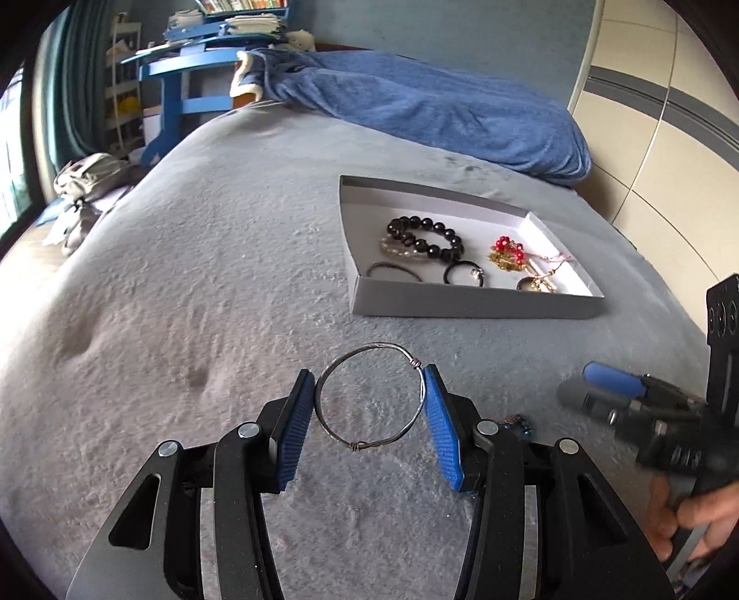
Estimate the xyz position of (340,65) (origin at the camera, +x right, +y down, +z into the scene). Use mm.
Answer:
(-123, -1000, 871)

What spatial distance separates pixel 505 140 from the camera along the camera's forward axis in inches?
32.15

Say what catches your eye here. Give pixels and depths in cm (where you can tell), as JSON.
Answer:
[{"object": "shallow grey tray", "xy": [471, 305], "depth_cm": 21.2}, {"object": "black bead bracelet", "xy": [427, 236]}, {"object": "wire bangle", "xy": [370, 399]}, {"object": "blue blanket", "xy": [439, 111], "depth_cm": 78.6}, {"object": "grey bedspread", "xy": [194, 286], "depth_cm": 19.0}]

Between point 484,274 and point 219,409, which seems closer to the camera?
point 219,409

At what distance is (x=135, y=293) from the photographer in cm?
16.7

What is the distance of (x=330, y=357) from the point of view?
17.8 cm

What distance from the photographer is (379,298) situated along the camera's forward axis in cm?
19.4

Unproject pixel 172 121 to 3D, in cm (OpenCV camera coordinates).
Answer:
(-121.0, -113.1, 115.8)

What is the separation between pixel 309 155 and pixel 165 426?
47.2 cm

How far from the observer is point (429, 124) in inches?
31.66

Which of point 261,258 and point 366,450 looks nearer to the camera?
point 366,450

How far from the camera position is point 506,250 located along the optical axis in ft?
1.04

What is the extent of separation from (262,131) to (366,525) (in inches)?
26.77

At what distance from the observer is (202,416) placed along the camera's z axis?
0.13 metres

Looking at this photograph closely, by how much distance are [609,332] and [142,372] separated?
1.527 ft

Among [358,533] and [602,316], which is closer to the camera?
[358,533]

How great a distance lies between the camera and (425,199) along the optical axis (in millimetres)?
343

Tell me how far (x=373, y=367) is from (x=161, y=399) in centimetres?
13.5
